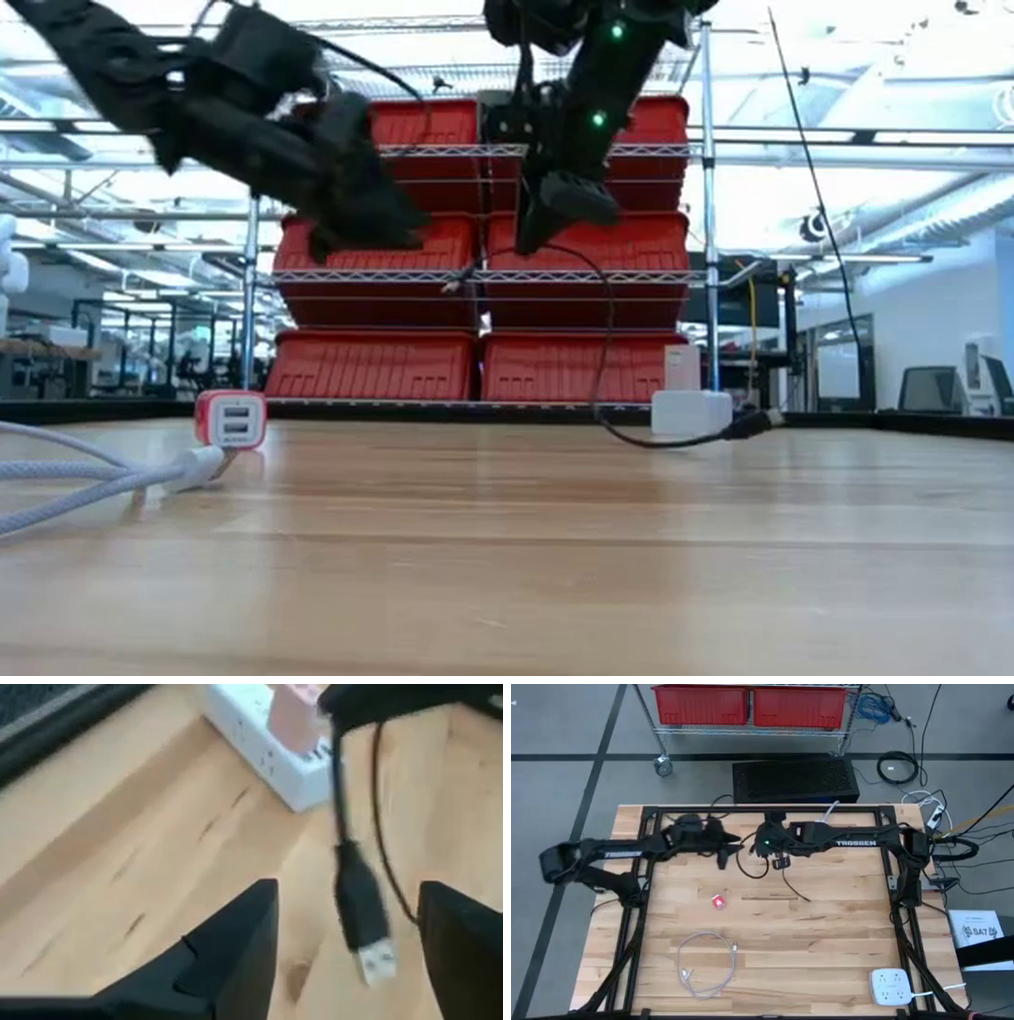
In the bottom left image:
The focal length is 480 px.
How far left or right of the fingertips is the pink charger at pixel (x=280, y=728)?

Estimate: 1.3 inches left.

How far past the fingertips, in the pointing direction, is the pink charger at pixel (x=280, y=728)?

Still 10.4 inches.

